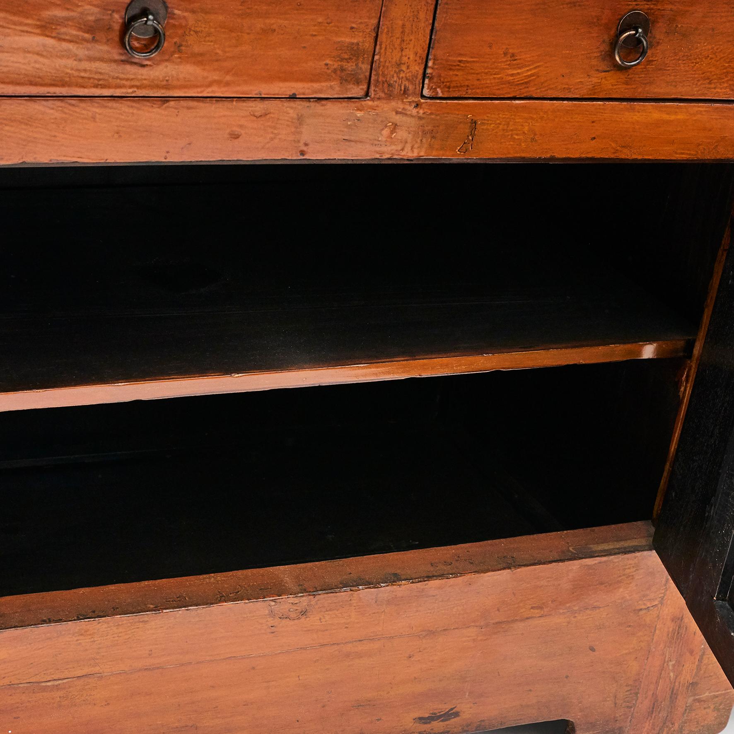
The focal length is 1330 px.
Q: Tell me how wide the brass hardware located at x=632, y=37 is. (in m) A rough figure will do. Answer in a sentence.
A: For the brass hardware located at x=632, y=37, the width is 0.03m.
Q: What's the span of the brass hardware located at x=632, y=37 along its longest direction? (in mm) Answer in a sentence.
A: Judging from the image, the brass hardware located at x=632, y=37 is about 57mm long.
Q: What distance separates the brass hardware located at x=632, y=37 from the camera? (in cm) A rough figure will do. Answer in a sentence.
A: From where the picture was taken, the brass hardware located at x=632, y=37 is about 128cm away.
